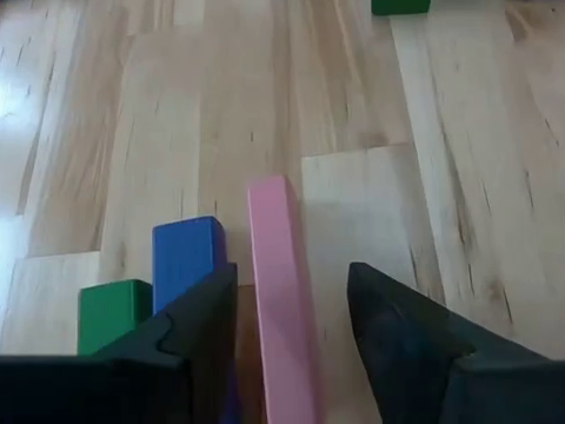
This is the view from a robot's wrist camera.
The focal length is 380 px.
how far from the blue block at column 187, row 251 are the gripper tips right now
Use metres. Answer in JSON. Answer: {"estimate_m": 0.046}
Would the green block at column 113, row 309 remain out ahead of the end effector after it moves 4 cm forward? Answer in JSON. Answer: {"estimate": false}
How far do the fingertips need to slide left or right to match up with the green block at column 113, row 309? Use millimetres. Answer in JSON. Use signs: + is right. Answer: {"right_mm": -64}
